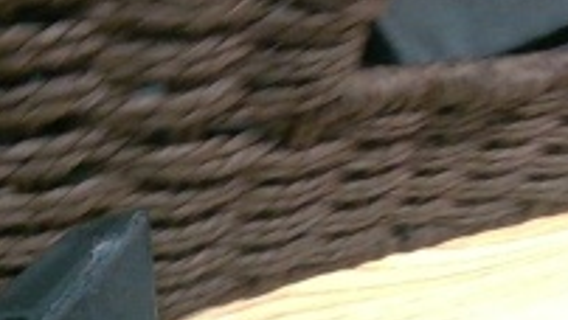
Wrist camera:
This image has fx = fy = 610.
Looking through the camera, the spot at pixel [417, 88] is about 13.4 cm away.
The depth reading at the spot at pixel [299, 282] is 17.1 cm.
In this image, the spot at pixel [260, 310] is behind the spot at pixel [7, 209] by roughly 5.4 cm.
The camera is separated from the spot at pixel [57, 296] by 7.1 cm.
